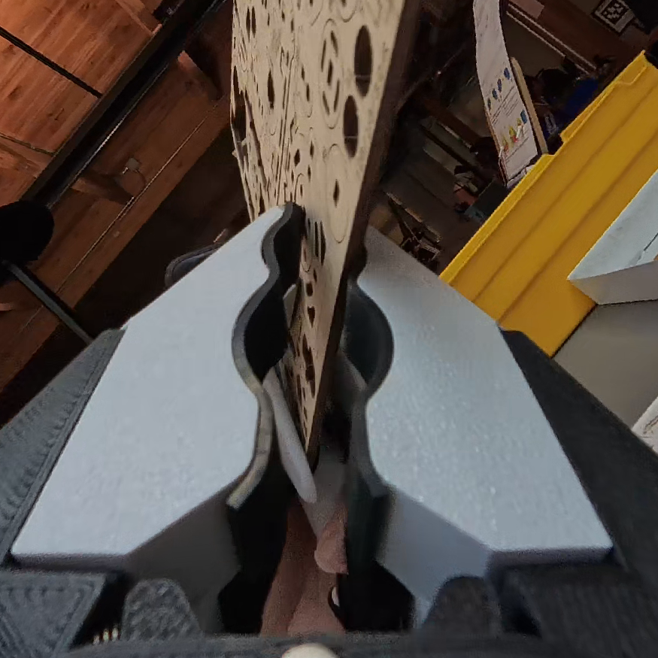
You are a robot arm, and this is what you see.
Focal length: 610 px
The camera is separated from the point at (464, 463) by 3.0 in.
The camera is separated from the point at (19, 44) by 127.8 in.
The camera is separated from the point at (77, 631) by 2.4 in.
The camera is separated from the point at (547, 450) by 3.1 in.
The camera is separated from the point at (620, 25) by 178.4 in.
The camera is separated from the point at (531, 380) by 3.4 in.
